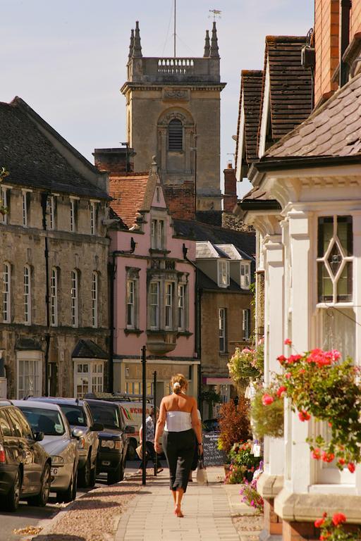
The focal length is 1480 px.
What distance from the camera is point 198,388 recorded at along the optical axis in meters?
70.2

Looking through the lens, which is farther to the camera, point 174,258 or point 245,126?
point 174,258

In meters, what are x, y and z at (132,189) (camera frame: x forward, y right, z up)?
(68.69, -2.21, 3.79)

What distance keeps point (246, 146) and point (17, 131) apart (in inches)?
1562

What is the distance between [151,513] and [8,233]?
38.6m

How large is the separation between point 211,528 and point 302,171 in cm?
572

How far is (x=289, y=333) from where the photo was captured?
1303 cm

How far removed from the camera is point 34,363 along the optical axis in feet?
192

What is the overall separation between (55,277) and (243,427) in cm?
3513

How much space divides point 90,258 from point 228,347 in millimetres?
12326

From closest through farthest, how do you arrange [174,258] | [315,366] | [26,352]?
[315,366]
[26,352]
[174,258]

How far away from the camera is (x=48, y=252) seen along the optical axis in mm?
59344

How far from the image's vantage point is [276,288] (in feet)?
53.6

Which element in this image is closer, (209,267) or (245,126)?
(245,126)

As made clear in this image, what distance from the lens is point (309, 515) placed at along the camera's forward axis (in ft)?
39.7

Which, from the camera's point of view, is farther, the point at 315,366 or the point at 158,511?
the point at 158,511

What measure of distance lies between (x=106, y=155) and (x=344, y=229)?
210 feet

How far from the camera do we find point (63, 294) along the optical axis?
60.4m

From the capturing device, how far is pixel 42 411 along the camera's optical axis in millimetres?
25688

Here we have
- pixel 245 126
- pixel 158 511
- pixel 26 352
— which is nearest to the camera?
pixel 158 511

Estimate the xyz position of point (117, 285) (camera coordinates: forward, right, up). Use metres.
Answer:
(64.06, -2.74, -0.66)

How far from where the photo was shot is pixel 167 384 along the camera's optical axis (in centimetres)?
6738

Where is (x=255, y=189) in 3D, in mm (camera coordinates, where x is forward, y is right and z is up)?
(17078, 869, 942)
